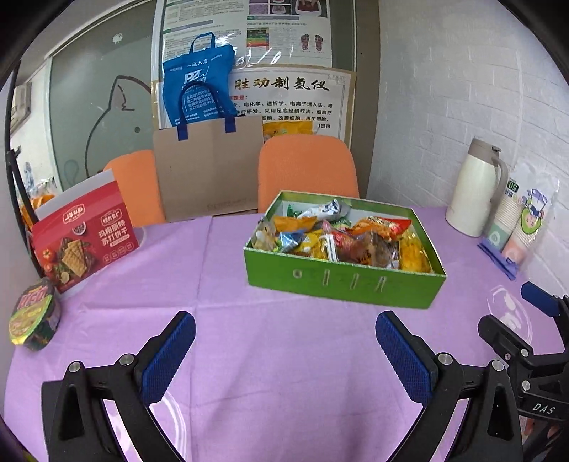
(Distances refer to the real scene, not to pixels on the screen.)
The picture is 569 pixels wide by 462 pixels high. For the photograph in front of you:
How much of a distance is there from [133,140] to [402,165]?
1.318 meters

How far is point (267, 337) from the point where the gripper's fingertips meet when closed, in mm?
140

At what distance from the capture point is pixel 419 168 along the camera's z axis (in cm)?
71.0

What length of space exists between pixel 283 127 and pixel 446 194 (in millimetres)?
747

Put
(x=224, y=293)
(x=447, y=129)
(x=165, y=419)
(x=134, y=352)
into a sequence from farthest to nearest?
(x=447, y=129)
(x=224, y=293)
(x=134, y=352)
(x=165, y=419)

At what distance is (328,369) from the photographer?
0.213 m

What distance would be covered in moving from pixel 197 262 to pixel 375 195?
39.93 inches

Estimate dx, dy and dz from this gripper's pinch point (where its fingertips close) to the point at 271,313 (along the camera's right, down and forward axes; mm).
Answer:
(-18, 49, 147)

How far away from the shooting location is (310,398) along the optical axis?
0.612ft

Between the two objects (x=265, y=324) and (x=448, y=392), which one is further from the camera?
(x=265, y=324)

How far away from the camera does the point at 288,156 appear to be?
69.4cm

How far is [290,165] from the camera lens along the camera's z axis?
2.303ft

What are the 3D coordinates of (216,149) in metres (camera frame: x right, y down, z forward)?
(-0.251, -0.364, 0.705)

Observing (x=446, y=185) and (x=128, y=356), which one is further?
(x=446, y=185)

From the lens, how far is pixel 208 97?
66.7 centimetres

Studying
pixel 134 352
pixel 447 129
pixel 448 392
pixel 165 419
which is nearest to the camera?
pixel 448 392

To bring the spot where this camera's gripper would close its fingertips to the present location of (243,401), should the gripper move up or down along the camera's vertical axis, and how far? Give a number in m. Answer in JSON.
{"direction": "down", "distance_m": 0.120}

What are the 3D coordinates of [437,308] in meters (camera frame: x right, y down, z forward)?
(0.235, 0.091, 0.270)

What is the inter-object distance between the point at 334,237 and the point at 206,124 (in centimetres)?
65.8

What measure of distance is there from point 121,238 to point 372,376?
19.08 inches

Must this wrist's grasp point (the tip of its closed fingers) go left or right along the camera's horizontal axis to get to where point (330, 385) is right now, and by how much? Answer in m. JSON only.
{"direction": "right", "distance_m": 0.049}

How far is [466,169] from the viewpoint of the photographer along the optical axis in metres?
0.392

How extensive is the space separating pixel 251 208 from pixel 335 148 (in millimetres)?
401

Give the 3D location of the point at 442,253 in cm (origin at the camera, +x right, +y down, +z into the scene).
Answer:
(33.6, 0.7, 38.2)

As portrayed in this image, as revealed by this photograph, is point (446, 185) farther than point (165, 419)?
Yes

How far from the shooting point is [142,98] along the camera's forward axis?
710mm

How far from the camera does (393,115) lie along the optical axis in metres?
0.777
